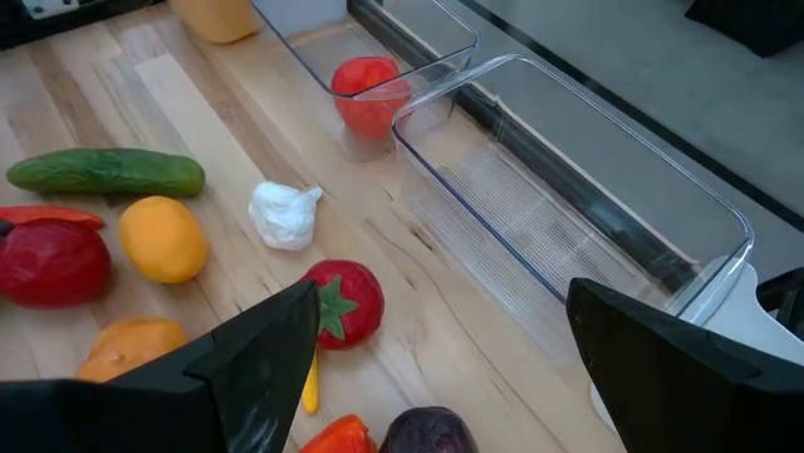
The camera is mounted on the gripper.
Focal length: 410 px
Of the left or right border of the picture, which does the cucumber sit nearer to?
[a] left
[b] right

a

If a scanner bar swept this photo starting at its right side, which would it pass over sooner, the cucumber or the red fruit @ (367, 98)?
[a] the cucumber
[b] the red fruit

b

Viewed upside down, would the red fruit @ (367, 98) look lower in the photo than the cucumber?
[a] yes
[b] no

a

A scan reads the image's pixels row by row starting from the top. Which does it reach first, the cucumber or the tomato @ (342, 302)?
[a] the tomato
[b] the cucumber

b

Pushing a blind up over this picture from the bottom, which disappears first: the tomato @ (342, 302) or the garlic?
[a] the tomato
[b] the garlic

a

